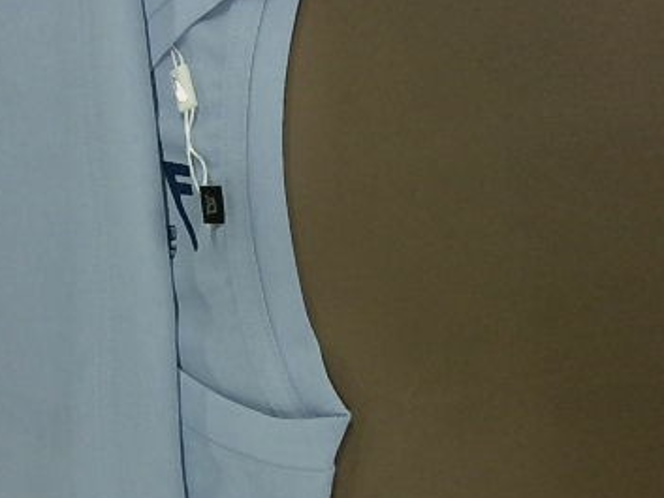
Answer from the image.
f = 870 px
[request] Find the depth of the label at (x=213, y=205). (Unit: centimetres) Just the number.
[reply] 32
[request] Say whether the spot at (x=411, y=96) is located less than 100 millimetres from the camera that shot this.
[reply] Nope
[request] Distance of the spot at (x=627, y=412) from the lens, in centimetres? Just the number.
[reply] 26
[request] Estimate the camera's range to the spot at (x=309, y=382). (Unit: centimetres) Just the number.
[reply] 30
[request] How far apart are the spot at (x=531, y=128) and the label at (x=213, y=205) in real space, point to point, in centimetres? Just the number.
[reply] 12
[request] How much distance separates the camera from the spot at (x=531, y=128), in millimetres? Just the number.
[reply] 280
